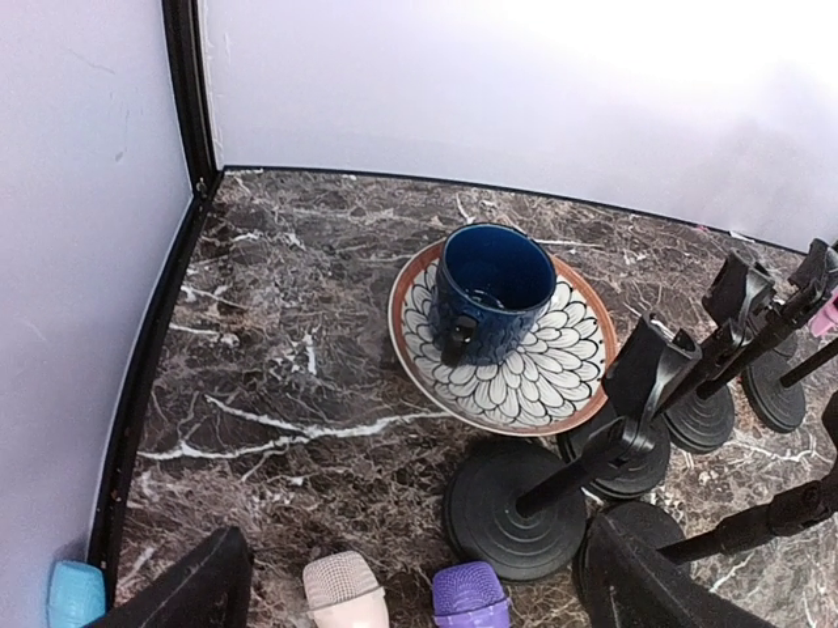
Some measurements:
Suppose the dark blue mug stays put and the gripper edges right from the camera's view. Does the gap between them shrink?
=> yes
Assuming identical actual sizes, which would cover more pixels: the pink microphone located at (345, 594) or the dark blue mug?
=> the pink microphone
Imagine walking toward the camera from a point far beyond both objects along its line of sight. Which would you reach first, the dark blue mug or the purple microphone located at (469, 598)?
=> the dark blue mug
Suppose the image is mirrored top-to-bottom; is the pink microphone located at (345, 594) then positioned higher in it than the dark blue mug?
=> yes
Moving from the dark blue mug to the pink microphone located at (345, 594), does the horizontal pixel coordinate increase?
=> no
